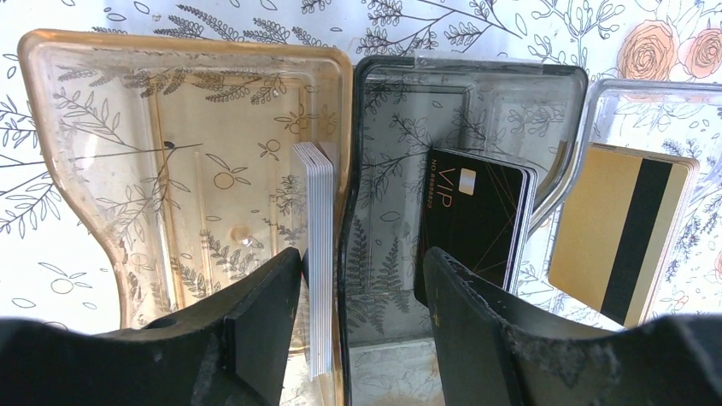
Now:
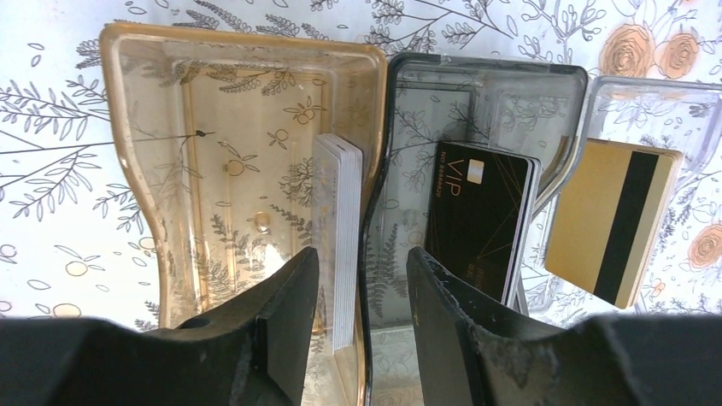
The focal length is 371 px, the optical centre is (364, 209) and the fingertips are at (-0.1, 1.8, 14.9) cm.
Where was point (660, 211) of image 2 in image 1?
[675, 222]
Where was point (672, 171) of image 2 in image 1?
[687, 180]
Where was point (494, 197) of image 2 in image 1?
[487, 210]
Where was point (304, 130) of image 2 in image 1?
[296, 140]
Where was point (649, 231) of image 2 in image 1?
[664, 242]
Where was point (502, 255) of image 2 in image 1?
[496, 273]
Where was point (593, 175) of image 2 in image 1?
[600, 184]
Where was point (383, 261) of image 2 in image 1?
[383, 275]
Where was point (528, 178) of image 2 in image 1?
[523, 188]
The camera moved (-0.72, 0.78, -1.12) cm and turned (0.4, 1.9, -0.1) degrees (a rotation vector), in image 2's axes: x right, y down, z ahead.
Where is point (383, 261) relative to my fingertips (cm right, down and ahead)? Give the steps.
Match in image 1: (383, 275)
Lens distortion: small
With the camera's turn undone = (383, 275) rotated by (-0.4, -1.9, 0.1) degrees = (371, 278)
Disparity in y = 278 − 261 = 17 px
Pixels from centre = 278 − 209 = 69 px
Depth = (focal length × move down − pixels from centre × move ahead) ÷ disparity = (371 × 0.78 − 69 × (-1.12)) ÷ 17 = (289.38 − (-77.28)) ÷ 17 = 366.66 ÷ 17 = 21.6 cm
Right of the camera = (x − centre x) × depth ÷ focal length = (383 − 364) × 21.6 ÷ 371 = 1.1 cm
Down from the camera = (y − centre y) × depth ÷ focal length = (261 − 209) × 21.6 ÷ 371 = 3.0 cm
Offset = (right, down, depth) − fingertips = (1.1, 3.0, 21.6) − (-0.1, 1.8, 14.9) = (1.2, 1.2, 6.7) cm
Between the fingers? no
